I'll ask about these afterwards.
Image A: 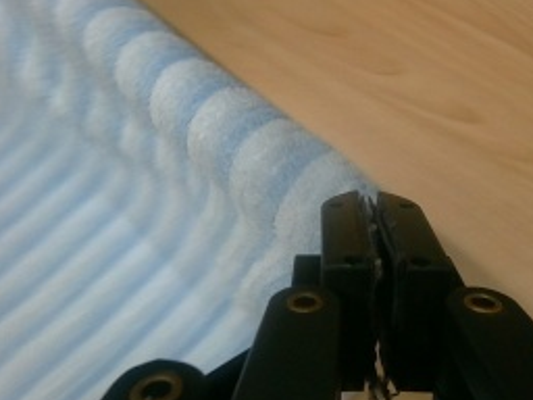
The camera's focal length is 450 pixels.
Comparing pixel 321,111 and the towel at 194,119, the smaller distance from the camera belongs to the towel at 194,119.
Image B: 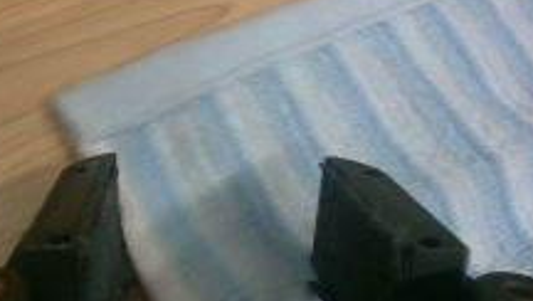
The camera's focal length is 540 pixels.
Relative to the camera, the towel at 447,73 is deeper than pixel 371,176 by 6.2 cm.
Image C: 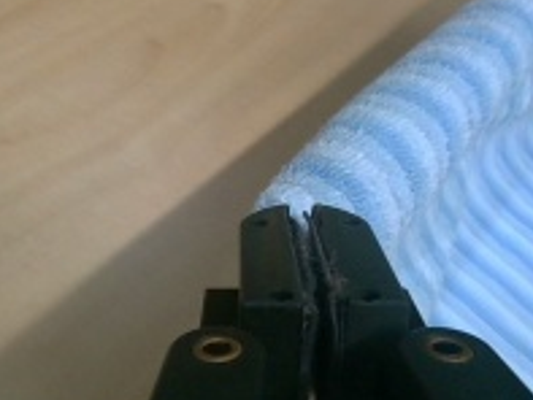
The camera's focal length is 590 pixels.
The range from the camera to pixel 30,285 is 18.8 cm.
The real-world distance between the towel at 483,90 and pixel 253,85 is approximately 10.6 cm.
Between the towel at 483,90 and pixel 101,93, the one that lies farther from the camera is pixel 101,93.
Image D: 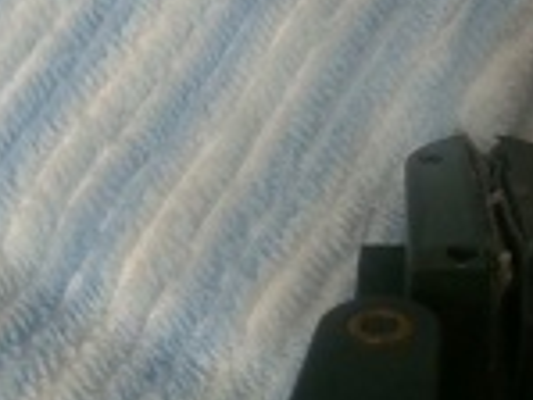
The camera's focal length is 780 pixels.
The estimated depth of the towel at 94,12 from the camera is 12.7 cm.
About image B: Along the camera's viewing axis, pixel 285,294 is 9.8 cm out.
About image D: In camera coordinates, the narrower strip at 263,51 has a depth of 12.1 cm.
